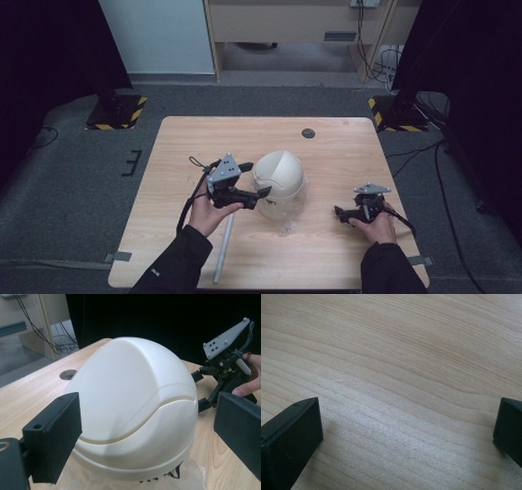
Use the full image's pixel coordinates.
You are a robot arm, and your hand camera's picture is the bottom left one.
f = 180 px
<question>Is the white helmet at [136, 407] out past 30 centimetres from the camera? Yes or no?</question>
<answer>No.</answer>
